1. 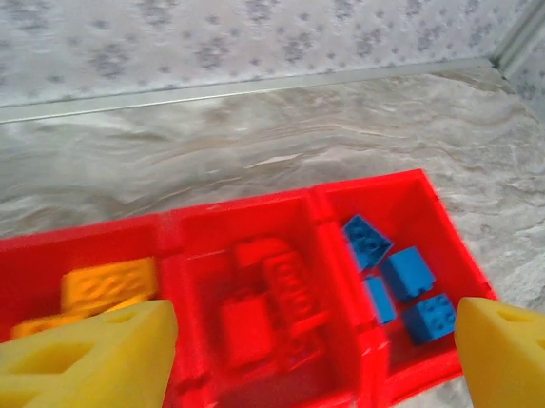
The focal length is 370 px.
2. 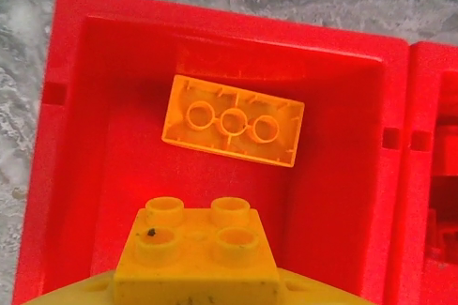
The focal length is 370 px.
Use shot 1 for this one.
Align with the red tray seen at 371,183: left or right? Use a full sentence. To bring the tool in line with the red tray seen at 371,183, nudge it right.
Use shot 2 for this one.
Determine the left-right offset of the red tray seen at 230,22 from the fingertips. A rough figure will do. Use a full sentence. The lateral move that lines the hand up with the red tray seen at 230,22 is 1 cm to the right.
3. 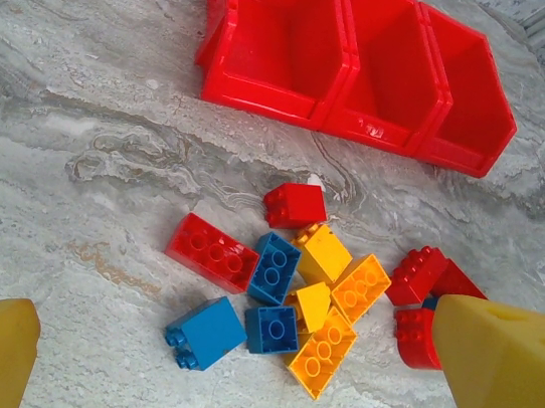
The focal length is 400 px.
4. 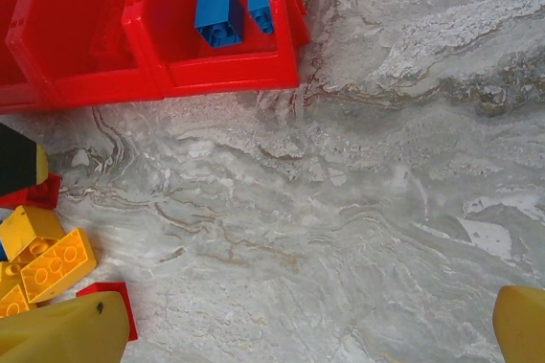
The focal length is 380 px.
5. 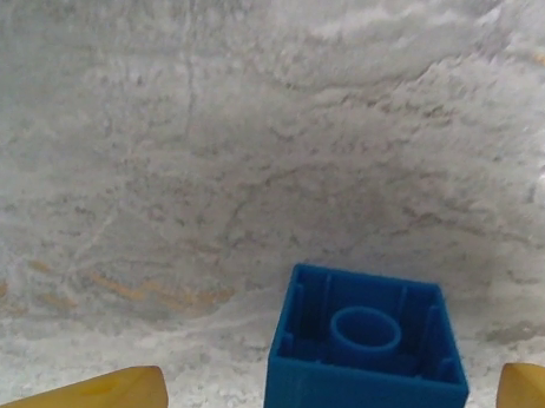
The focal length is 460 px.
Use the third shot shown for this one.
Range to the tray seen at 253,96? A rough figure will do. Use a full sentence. The distance between the lens and the tray seen at 253,96 is 34 cm.
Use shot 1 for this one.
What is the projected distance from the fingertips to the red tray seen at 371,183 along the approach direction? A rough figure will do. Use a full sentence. Moving straight along its axis, the tool tip reaches the level of the red tray seen at 371,183 after 24 cm.
